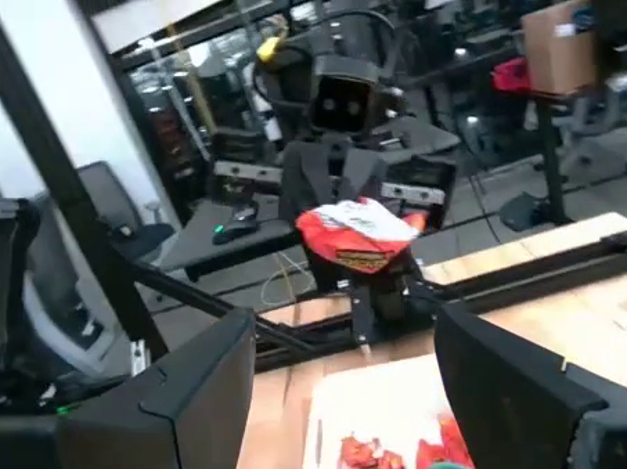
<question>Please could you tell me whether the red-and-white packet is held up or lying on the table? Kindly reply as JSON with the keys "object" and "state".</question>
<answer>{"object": "red-and-white packet", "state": "held up"}</answer>
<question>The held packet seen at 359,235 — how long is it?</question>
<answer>0.075 m</answer>
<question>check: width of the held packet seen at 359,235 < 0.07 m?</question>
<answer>yep</answer>
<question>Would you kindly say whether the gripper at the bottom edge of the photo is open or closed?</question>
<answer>It is open.</answer>
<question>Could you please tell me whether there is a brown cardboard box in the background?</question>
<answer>Yes, there is a brown cardboard box in the background.</answer>
